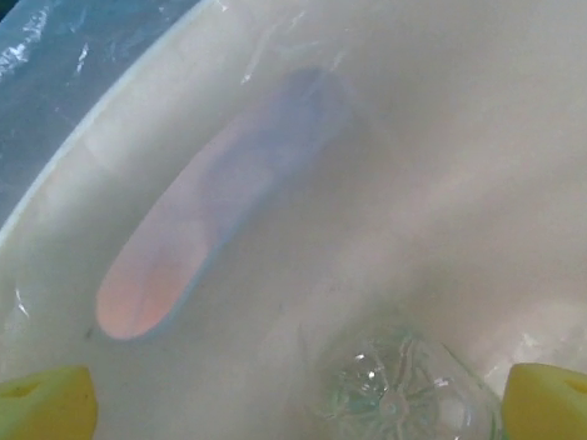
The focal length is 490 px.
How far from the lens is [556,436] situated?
0.078 metres

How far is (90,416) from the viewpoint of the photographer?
91 mm

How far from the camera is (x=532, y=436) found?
85 millimetres

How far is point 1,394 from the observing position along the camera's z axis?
0.077m

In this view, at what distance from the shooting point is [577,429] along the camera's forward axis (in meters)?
0.072

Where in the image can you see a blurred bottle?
(403, 428)

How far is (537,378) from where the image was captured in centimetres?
8.3

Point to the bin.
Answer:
(491,90)
